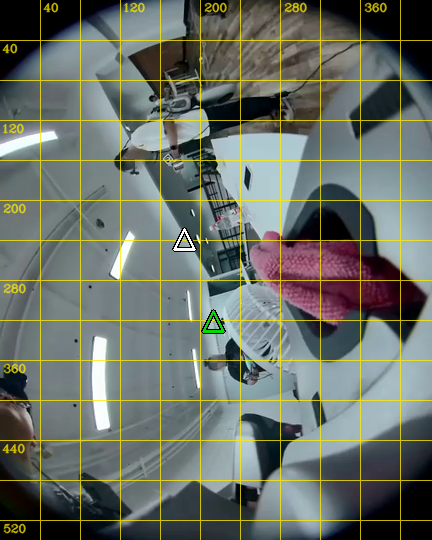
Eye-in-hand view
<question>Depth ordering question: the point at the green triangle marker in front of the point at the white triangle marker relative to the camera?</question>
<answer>Nope</answer>
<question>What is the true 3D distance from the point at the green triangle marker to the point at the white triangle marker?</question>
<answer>About 3.24 m apart.</answer>
